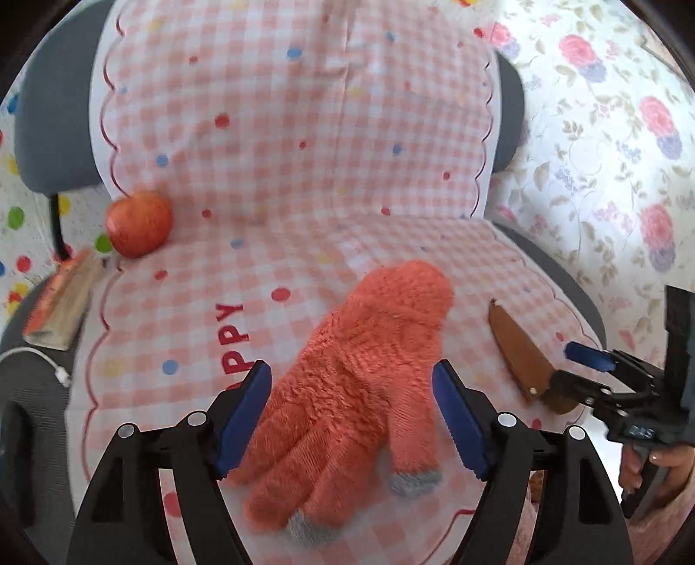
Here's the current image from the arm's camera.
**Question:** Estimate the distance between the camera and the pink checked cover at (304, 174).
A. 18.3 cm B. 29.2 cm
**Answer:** B. 29.2 cm

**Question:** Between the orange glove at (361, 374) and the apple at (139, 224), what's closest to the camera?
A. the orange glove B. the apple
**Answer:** A. the orange glove

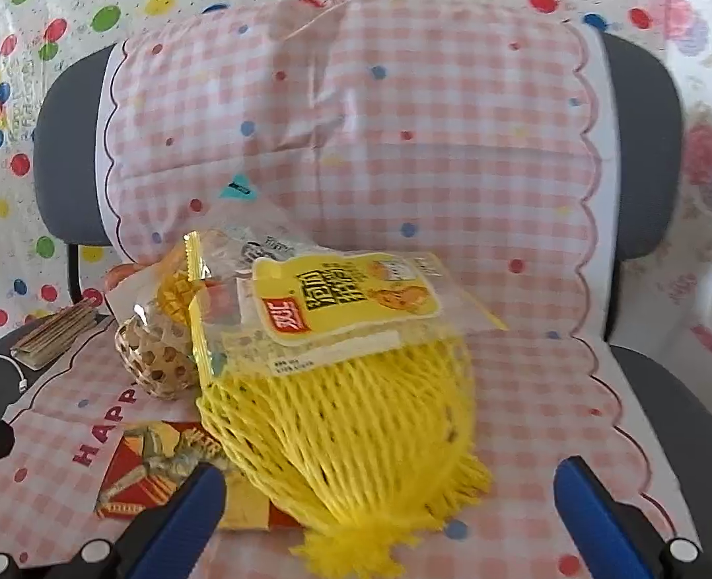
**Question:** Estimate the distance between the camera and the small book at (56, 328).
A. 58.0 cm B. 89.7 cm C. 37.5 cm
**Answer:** C. 37.5 cm

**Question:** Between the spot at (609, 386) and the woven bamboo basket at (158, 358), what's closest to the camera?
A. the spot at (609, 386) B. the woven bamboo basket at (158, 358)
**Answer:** B. the woven bamboo basket at (158, 358)

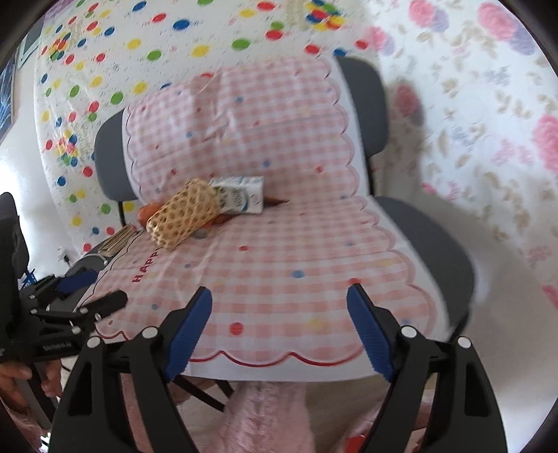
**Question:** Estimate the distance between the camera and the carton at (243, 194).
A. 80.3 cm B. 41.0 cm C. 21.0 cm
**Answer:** B. 41.0 cm

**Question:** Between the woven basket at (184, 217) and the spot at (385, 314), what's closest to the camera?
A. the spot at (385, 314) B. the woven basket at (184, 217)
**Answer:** A. the spot at (385, 314)

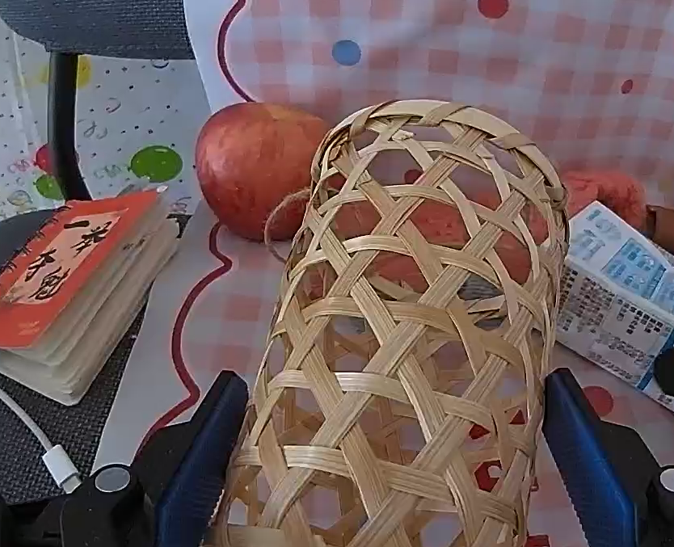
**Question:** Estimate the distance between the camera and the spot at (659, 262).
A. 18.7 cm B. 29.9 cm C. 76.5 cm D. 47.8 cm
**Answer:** A. 18.7 cm

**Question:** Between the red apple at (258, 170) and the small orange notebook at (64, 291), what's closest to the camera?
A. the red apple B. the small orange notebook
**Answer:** B. the small orange notebook

